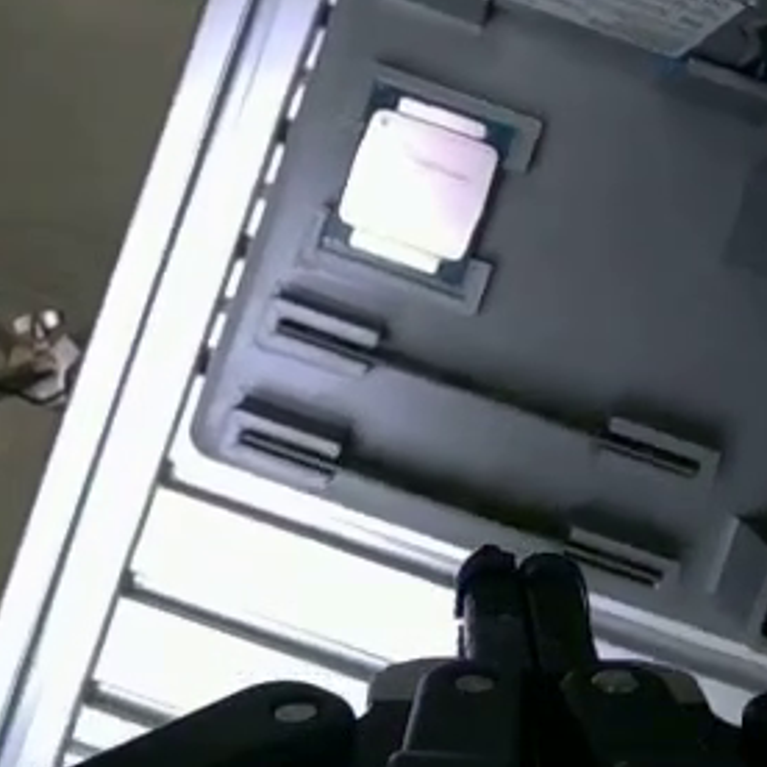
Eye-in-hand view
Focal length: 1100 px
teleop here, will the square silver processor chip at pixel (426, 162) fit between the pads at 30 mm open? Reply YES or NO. NO.
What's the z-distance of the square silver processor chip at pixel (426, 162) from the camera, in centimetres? 33.6
